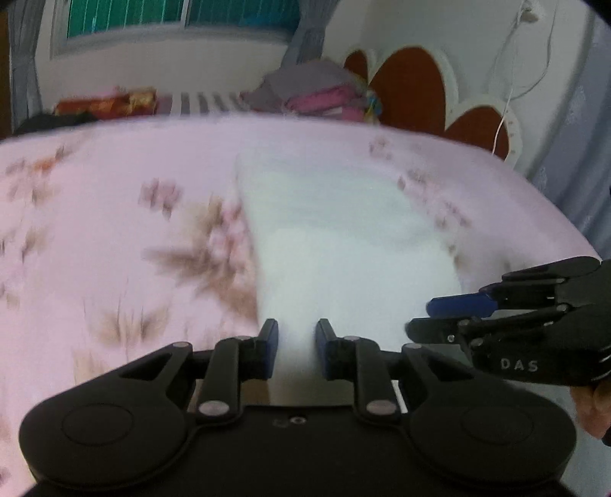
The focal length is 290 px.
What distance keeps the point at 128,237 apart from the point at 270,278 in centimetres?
13.1

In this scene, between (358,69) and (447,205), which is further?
(358,69)

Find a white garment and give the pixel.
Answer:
(343, 237)

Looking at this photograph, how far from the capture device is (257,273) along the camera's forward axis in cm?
21.6

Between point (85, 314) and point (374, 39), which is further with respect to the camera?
point (374, 39)

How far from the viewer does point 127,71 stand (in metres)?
1.183

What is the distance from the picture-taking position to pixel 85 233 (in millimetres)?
201

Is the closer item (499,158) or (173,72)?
(499,158)

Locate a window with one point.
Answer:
(176,15)

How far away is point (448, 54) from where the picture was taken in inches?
37.72

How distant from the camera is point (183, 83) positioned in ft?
4.593

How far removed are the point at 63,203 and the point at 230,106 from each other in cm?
135.1

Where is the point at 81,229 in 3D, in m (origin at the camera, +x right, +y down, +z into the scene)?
(-0.202, -0.030, 0.202)

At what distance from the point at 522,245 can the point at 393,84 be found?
51.16 inches

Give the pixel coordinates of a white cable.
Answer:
[508, 99]

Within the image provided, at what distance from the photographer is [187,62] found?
1.324 meters

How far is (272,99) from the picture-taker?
1333 mm

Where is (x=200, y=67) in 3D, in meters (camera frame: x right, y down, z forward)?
(-0.627, -1.202, 1.381)

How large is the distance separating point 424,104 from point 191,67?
136.9 centimetres

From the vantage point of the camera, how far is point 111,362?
137 millimetres

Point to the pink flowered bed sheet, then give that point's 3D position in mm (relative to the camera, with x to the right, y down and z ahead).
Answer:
(114, 199), at (-192, -64, 241)
